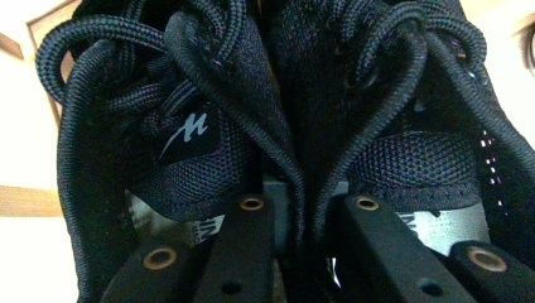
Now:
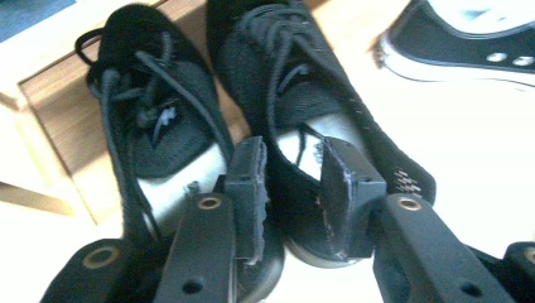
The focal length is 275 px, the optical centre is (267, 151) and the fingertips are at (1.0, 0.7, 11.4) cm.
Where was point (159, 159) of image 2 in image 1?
[164, 189]
